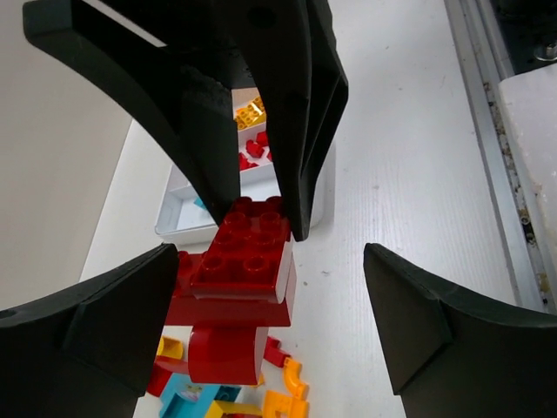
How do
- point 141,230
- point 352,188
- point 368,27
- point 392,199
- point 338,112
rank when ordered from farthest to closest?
point 141,230
point 368,27
point 352,188
point 392,199
point 338,112

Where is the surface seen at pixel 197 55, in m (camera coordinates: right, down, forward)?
(-0.034, -0.064, 0.138)

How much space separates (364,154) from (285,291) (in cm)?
33.8

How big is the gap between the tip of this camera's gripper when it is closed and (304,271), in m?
0.27

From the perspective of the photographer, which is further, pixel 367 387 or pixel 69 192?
pixel 69 192

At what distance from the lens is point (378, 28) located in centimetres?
53.1

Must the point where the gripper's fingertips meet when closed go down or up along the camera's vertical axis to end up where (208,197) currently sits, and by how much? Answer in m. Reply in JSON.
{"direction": "up", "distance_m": 0.024}

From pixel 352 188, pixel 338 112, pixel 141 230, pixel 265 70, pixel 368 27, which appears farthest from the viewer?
pixel 141 230

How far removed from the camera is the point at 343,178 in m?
0.44

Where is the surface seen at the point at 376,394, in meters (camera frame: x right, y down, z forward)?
(0.090, 0.170, 0.319)

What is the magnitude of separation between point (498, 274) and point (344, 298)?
0.15 meters

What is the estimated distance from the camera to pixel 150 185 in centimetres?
66.3

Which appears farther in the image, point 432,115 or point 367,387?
point 432,115

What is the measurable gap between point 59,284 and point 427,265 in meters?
0.62

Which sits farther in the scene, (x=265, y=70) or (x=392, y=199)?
(x=392, y=199)

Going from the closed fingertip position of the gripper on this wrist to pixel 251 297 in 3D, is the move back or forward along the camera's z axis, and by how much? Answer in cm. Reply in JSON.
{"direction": "back", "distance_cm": 2.6}

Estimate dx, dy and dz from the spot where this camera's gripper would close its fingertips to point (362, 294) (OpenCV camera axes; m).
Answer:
(0.093, 0.071, 0.216)

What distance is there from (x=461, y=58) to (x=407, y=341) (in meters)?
0.45

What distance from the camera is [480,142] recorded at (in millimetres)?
379

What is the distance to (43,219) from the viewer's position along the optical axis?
23.92 inches

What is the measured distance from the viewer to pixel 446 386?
75 millimetres

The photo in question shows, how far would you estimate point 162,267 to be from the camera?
0.436 feet

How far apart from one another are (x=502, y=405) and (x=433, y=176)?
1.166ft

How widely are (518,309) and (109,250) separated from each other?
2.229 feet

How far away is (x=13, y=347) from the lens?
0.06 m

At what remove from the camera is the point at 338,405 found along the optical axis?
33.1 centimetres

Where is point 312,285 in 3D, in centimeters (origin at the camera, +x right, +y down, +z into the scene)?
(3.7, 8.3, 39.9)
